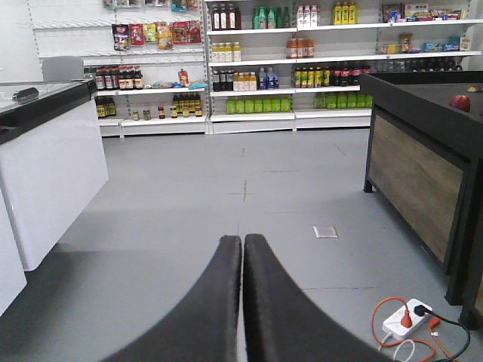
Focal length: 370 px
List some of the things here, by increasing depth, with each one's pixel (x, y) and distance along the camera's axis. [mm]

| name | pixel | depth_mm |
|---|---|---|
| white power strip | [392, 326] | 1322 |
| black counter | [54, 99] | 1417 |
| yellow bottle | [337, 10] | 3722 |
| yellow bottle | [352, 13] | 3727 |
| yellow bottle | [344, 19] | 3742 |
| dark bottle | [138, 84] | 3921 |
| dark bottle | [223, 74] | 3951 |
| white shelf | [270, 116] | 3957 |
| white shelf | [309, 114] | 3968 |
| dark bottle | [229, 81] | 3971 |
| dark bottle | [216, 85] | 3973 |
| red snack bag | [137, 38] | 4000 |
| green bottle | [342, 97] | 4035 |
| green bottle | [332, 98] | 4041 |
| green bottle | [230, 102] | 4059 |

